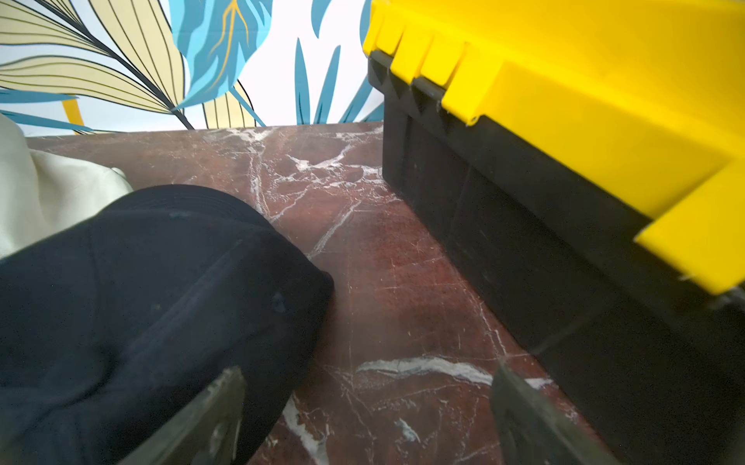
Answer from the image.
Relative to the gripper, is the yellow toolbox at [565, 121] positioned on the left or the right in this image?
=> right
Direction check: does moving the yellow toolbox at [565, 121] to the navy cap at [141, 302] mean going left or right in the image?
=> left
Picture-wise, does getting the yellow toolbox at [565, 121] to the navy cap at [141, 302] require moving it down or up?
=> down
